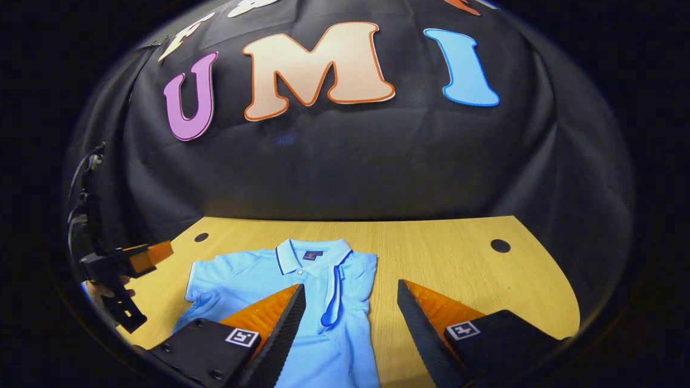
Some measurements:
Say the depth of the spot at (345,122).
That's 39.8 centimeters.

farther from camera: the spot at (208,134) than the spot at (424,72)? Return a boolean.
true

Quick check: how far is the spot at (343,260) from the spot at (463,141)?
Looks like 41.8 centimeters.

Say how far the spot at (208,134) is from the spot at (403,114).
Best guess: 50.4 centimeters.

